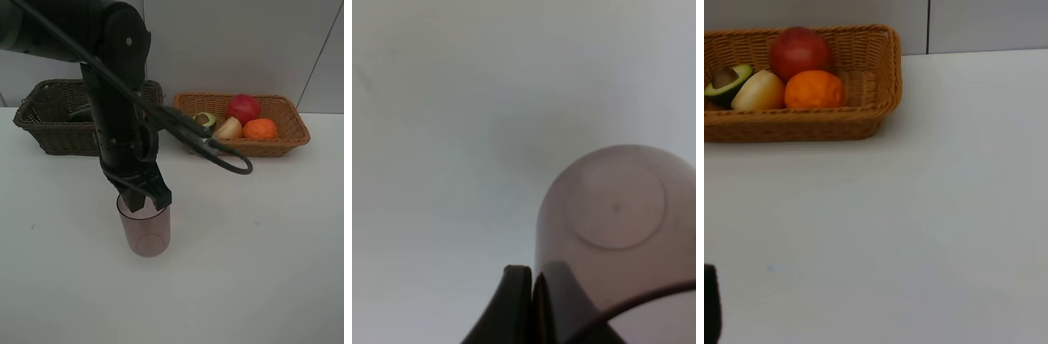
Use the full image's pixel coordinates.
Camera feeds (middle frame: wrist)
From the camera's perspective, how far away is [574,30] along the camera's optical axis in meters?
0.186

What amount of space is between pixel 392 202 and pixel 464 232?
1.48 inches

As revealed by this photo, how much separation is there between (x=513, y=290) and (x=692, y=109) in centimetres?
14.6

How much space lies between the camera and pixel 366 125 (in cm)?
19.0

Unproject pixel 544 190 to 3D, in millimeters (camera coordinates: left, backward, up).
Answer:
(-10, -213, -9)

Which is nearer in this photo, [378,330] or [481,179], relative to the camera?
[481,179]

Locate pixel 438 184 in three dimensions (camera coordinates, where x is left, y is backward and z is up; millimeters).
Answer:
(40, -204, -6)

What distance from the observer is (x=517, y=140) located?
201 millimetres

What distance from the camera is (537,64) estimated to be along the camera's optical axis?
0.190m

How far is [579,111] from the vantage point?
0.200 metres

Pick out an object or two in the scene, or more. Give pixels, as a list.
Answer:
- cup [630,222]

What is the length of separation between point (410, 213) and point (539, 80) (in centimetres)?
8.7

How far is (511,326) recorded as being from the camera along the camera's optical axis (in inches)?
3.43

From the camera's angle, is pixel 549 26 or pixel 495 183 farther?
pixel 495 183

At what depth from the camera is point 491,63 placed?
187mm

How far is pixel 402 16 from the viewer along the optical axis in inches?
6.90

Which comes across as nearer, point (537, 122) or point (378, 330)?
point (537, 122)

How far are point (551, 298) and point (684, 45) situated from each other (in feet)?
0.469
